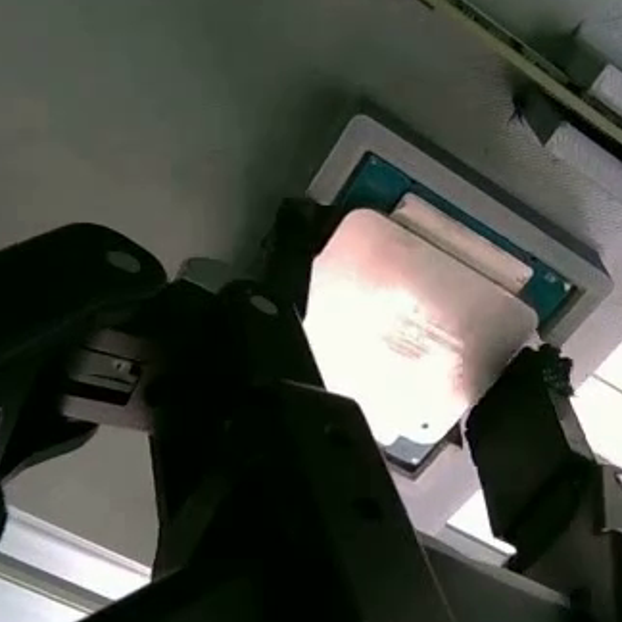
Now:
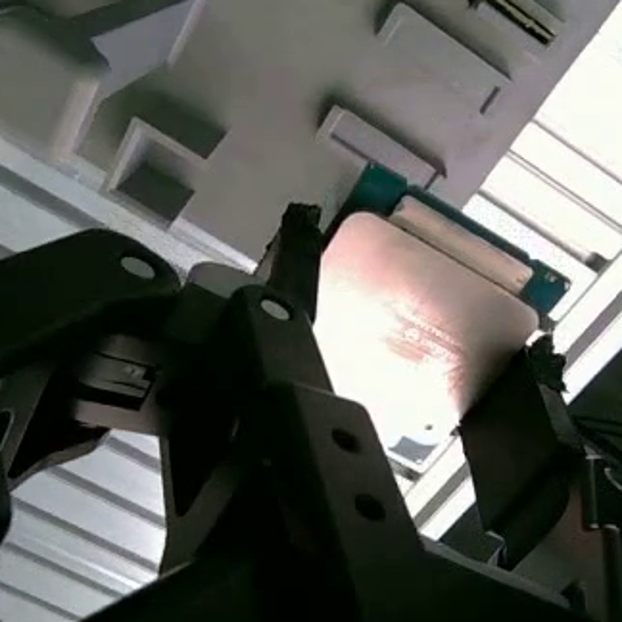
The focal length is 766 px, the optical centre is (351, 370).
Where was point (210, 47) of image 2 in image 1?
out of view
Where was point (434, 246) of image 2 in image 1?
moved
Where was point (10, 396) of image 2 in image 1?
on the gripper
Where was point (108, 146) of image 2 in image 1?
out of view
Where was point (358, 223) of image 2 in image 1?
moved
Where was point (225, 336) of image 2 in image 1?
on the gripper
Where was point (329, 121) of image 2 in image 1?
hidden
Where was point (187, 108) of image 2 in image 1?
out of view
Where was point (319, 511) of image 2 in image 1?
on the gripper
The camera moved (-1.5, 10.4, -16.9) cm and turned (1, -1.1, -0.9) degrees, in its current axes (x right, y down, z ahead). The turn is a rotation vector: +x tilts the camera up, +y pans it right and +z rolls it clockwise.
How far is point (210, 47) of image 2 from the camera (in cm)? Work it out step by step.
In image 1: out of view, so can't triangulate
Estimated depth ≈ 32.1 cm
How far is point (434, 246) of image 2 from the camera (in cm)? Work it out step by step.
In image 1: it moved, so can't triangulate
Estimated depth ≈ 13.7 cm
